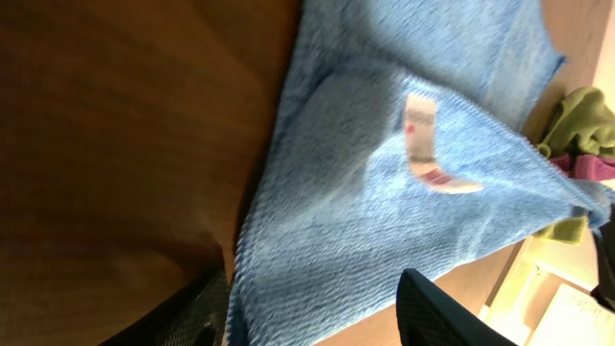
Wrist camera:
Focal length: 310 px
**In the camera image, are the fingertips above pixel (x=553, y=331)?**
yes

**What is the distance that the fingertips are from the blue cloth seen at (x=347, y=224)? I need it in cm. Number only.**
3.6

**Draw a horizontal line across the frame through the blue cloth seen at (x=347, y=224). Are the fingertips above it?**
no

